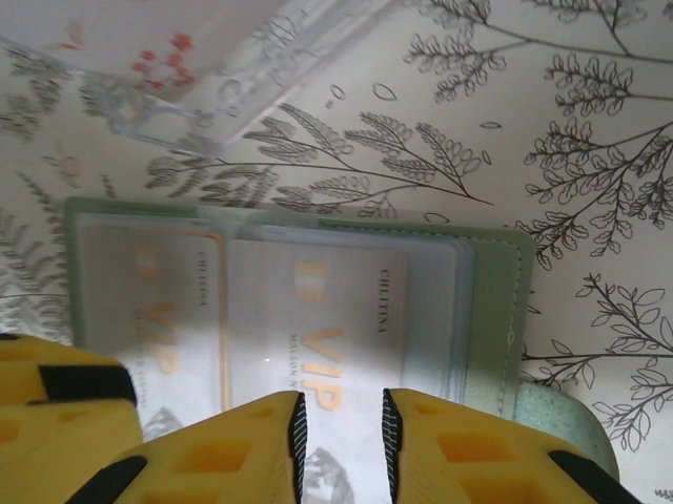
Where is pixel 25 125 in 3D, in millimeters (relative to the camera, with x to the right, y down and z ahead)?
(-119, -48, 154)

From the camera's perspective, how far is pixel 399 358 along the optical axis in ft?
0.37

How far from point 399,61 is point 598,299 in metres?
0.08

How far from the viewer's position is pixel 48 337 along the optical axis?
17.2 centimetres

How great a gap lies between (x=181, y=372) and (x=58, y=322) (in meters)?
0.07

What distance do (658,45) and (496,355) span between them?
81 millimetres

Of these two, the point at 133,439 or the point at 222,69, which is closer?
the point at 133,439

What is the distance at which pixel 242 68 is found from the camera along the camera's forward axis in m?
0.12

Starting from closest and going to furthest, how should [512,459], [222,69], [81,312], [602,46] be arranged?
[512,459]
[602,46]
[222,69]
[81,312]

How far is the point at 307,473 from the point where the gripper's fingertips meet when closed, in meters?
0.05

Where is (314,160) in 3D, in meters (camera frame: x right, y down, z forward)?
(-0.007, -0.027, 0.120)

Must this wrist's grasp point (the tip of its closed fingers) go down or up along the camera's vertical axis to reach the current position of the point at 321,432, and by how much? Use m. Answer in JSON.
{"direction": "down", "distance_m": 0.020}

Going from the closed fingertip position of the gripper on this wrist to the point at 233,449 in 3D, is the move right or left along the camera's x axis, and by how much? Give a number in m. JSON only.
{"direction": "left", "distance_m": 0.019}

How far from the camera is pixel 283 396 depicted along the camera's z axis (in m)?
0.09

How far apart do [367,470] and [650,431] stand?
0.08 meters

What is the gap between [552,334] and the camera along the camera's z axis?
0.11m

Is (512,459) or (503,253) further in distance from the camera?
(503,253)

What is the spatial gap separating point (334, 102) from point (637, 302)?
9.4 centimetres

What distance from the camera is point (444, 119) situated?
0.11m

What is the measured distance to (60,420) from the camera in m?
0.09

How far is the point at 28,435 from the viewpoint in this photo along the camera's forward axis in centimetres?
7.7

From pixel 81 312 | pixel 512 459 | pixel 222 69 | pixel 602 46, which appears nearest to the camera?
pixel 512 459

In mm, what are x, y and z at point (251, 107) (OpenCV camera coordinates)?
(-26, -44, 124)

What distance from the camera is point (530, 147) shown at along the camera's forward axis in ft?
0.33

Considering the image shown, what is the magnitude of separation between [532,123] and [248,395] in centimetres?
11.4

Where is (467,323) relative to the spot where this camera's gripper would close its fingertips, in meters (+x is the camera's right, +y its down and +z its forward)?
(0.032, -0.017, 0.014)

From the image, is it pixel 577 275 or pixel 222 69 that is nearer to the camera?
pixel 577 275
